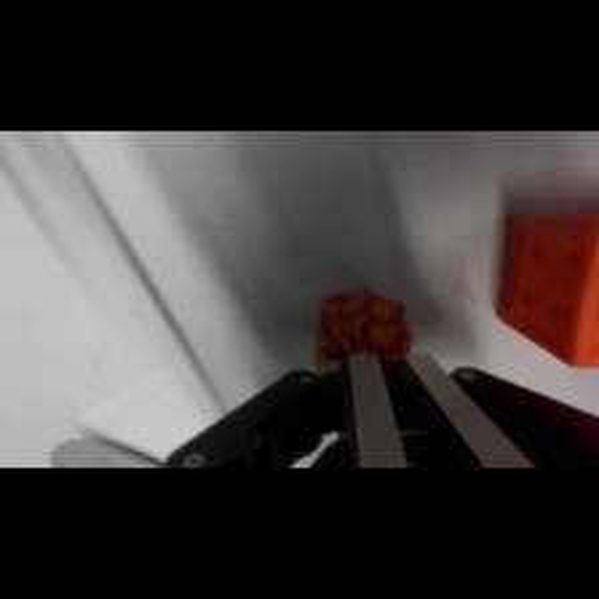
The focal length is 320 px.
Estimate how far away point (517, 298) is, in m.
0.156
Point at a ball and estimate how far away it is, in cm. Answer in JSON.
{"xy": [362, 324], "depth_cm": 13.7}
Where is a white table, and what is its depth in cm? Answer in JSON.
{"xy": [201, 268], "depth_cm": 16.6}
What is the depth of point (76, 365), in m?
0.185
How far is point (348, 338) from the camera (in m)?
0.137
